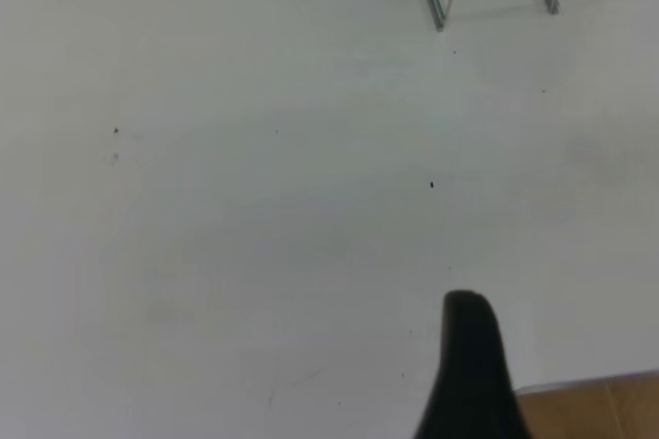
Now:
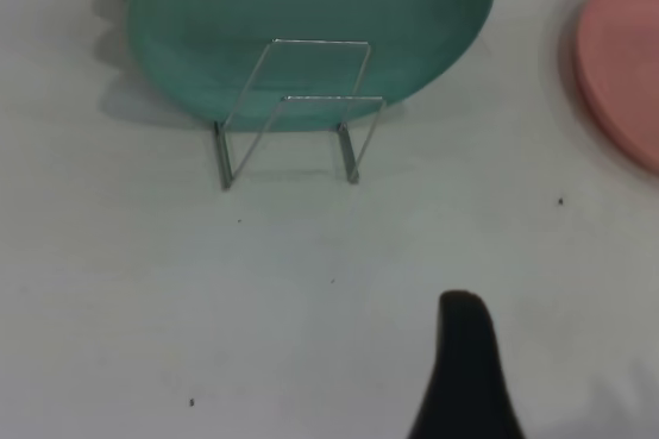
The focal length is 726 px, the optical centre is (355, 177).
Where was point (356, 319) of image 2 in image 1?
[566, 121]
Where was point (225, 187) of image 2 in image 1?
[438, 28]
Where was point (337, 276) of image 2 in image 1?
[545, 88]
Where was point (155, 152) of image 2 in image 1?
[378, 8]
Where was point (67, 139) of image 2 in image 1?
[310, 6]
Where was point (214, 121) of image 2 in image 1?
out of view
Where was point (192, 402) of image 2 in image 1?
[429, 186]
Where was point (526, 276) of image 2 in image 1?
out of view
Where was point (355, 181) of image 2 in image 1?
[554, 11]
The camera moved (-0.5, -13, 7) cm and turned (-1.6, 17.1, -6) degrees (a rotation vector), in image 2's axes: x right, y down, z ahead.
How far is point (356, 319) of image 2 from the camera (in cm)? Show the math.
Match in image 1: (566, 121)
Lens distortion: small
Corrected for the turn = (566, 121) rotated by (1.6, -17.1, 6) degrees = (350, 114)
Disparity in y = 114 - 319 = -205 px
Pixels from centre = 114 - 177 = -63 px
Depth = (focal length * move down - pixels from centre * move ahead) / disparity = (726 * (-13) - (-63) * 7) / (-205) = (-9438 - (-441)) / (-205) = -8997 / (-205) = 43.9 cm
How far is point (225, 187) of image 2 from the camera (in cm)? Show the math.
Match in image 1: (438, 28)
Lens distortion: small
Corrected for the turn = (438, 28) rotated by (1.6, -17.1, 6) degrees = (236, 4)
Disparity in y = 4 - 187 = -183 px
Pixels from centre = 4 - 177 = -173 px
Depth = (focal length * move down - pixels from centre * move ahead) / disparity = (726 * (-13) - (-173) * 7) / (-183) = (-9438 - (-1211)) / (-183) = -8227 / (-183) = 45.0 cm
